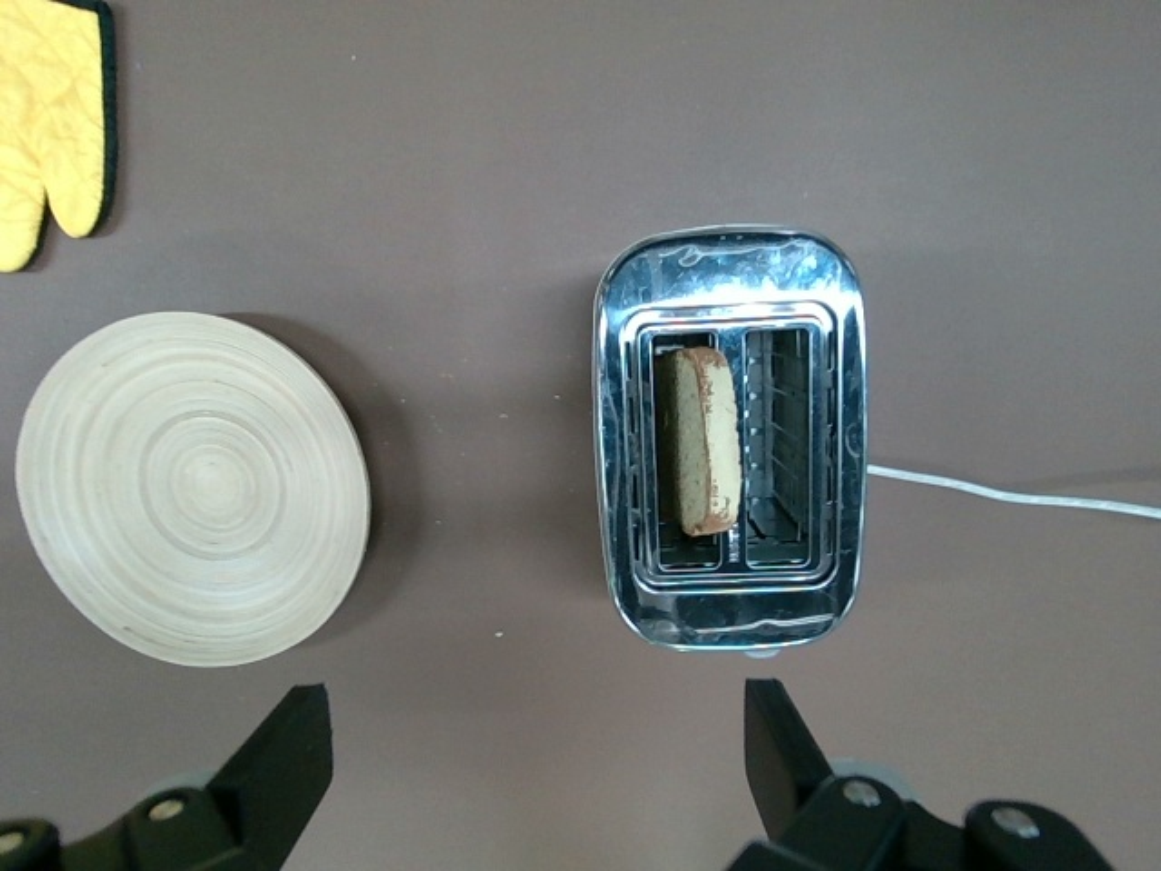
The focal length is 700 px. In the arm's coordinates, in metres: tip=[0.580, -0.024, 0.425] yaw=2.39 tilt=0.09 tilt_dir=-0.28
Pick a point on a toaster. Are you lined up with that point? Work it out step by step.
Toaster: pixel (731, 273)
Where the gripper would land: (595, 474)
Error right in the image ~ 0.075 m
Error up in the image ~ 0.114 m
Image right, in the arm's axes = (cos(yaw), sin(yaw)) = (cos(2.39), sin(2.39)) = (-0.731, 0.683)
Image up, in the arm's axes = (-sin(yaw), cos(yaw)) = (-0.683, -0.731)
Move = error right * image right + error up * image up = 0.075 * (-0.731, 0.683) + 0.114 * (-0.683, -0.731) = (-0.133, -0.032) m
Goal = tip + move = (0.580, -0.024) + (-0.133, -0.032) = (0.447, -0.056) m
Distance to move = sqrt((-0.133)**2 + (-0.032)**2) = 0.137 m
Lined up (within 0.02 m)? 0.137 >= 0.02, so no
